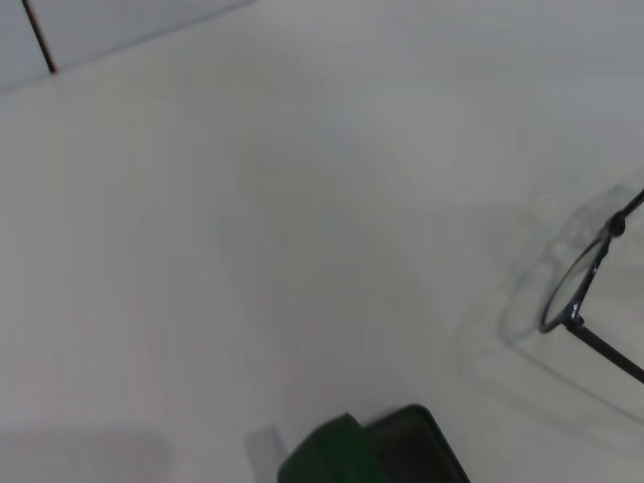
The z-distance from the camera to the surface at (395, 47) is 438 millimeters.
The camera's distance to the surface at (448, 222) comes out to 368 millimeters.
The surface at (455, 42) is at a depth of 446 millimeters.
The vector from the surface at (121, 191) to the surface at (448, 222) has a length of 193 millimeters.
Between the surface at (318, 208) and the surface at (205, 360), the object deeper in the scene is the surface at (318, 208).
